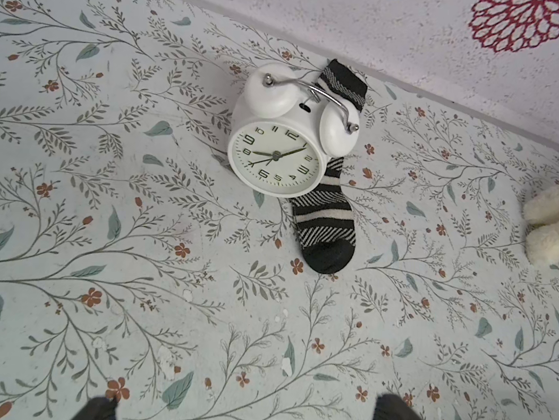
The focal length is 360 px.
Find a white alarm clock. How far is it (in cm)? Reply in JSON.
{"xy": [295, 127], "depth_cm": 31.9}
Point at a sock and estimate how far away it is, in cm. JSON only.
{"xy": [323, 213], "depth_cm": 41.5}
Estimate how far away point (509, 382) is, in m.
0.43
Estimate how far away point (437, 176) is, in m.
0.52
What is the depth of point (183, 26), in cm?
46.3
